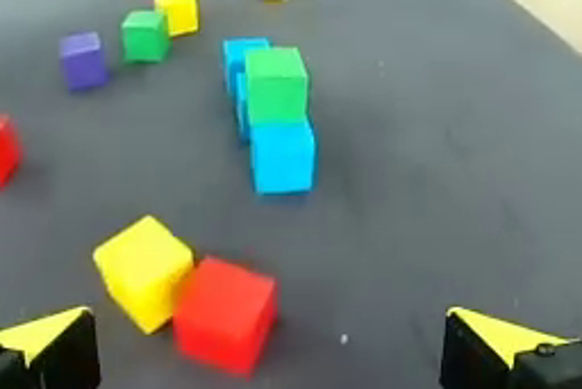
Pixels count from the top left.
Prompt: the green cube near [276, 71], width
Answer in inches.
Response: 1.2 in

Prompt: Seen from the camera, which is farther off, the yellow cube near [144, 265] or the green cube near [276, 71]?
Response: The green cube

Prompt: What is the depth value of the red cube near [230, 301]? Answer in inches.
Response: 6.6 in

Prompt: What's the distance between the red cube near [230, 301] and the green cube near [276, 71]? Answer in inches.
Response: 4.6 in

